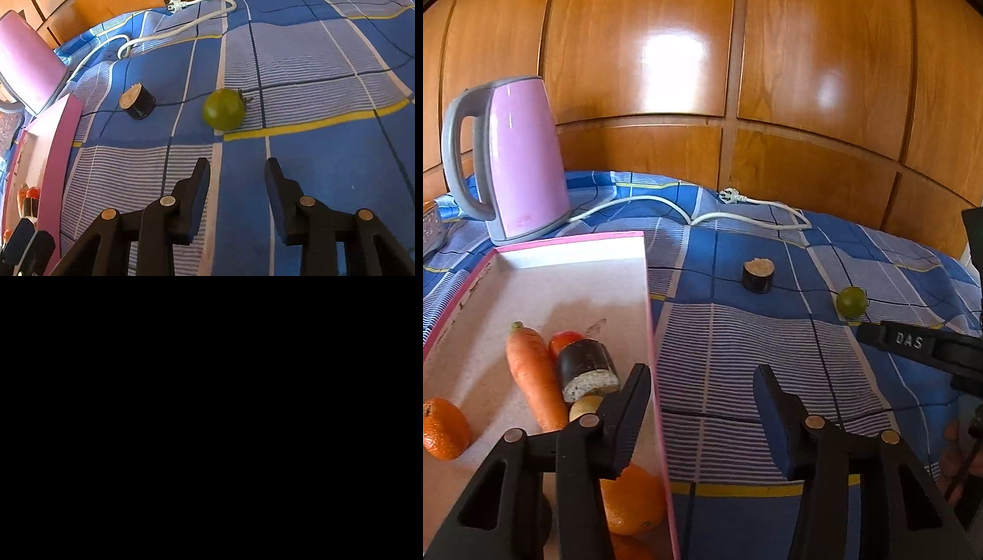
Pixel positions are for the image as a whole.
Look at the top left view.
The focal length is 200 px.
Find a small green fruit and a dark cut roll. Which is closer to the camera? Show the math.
Small green fruit: pixel (224, 109), depth ≈ 14.4 cm
Dark cut roll: pixel (137, 101), depth ≈ 17.9 cm
Compare the depths: 14.4 < 17.9
Answer: small green fruit
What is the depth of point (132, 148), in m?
0.168
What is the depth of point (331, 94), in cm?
15.9
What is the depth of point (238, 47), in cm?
22.4
